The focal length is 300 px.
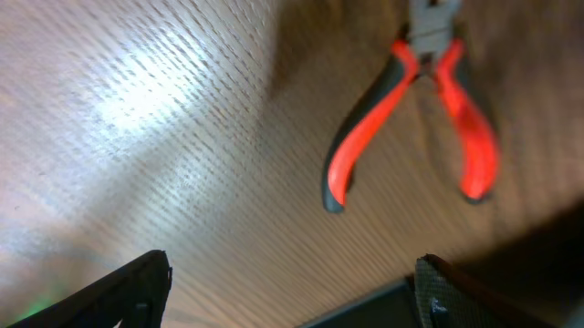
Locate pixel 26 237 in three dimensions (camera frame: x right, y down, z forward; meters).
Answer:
(-0.158, 0.043, 0.173)

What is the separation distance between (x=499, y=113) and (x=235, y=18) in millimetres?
120

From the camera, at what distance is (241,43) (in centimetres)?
11.6

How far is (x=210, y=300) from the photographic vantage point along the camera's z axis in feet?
0.669

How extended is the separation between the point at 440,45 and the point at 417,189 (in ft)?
0.241

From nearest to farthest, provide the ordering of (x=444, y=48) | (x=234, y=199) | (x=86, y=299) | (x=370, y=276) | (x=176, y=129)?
(x=86, y=299)
(x=444, y=48)
(x=176, y=129)
(x=234, y=199)
(x=370, y=276)

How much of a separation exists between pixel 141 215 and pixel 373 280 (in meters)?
0.147

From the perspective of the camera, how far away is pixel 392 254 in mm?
180

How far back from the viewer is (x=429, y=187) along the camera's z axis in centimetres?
15.3

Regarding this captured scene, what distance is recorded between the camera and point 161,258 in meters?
0.090

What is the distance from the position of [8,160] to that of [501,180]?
0.248 metres

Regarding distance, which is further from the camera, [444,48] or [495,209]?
[495,209]

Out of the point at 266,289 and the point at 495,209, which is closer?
the point at 495,209

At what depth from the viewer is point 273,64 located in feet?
0.394

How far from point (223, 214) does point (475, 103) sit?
0.434ft

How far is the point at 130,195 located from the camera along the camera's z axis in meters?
0.156

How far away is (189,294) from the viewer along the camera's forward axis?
20.1 cm

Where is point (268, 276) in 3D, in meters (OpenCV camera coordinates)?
(-0.016, 0.072, 0.190)

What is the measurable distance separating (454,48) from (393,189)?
2.82 inches

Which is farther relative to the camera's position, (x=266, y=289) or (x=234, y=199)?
(x=266, y=289)

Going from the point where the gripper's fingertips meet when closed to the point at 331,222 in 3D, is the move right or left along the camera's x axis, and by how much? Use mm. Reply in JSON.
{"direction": "right", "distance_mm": 22}

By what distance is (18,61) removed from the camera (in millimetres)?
120

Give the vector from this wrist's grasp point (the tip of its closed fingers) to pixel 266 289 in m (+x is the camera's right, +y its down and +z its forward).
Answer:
(-0.017, 0.050, 0.102)

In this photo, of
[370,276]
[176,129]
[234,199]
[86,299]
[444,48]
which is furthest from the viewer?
[370,276]

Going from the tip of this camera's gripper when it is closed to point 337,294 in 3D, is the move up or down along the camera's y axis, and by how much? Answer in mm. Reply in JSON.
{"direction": "down", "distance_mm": 55}

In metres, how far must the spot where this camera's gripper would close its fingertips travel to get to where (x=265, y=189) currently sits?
0.063

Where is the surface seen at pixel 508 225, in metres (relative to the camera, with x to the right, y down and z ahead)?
(0.122, 0.035, 0.167)
